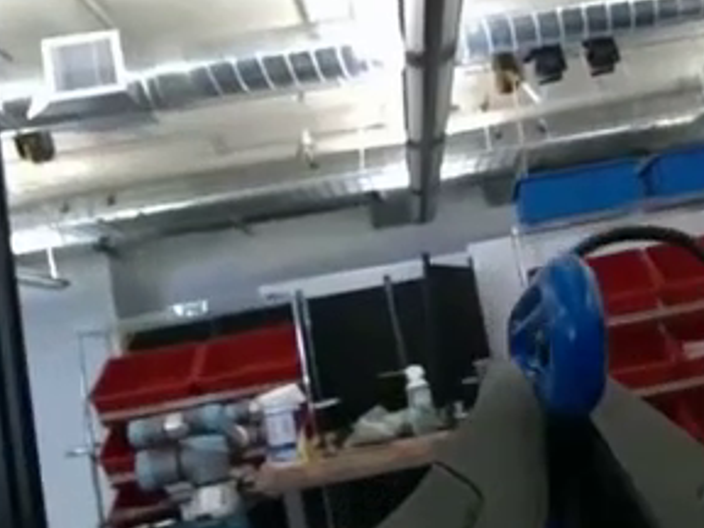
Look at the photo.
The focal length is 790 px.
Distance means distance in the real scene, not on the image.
the spot at (627, 272) distance from the spot at (243, 443) ... 1.86m.
the spot at (133, 23) range from camera ... 3.79m.
straight-line distance the spot at (133, 23) to the spot at (157, 519) ... 2.35m.
the spot at (348, 145) or the spot at (157, 519) nearer camera ... The spot at (157, 519).
distance camera to the spot at (627, 272) ... 3.39m.
point-to-point distance the spot at (348, 145)–the spot at (72, 360) ... 2.00m.
the spot at (658, 96) depth value ... 4.53m.
distance camera to the spot at (243, 443) ... 2.52m.
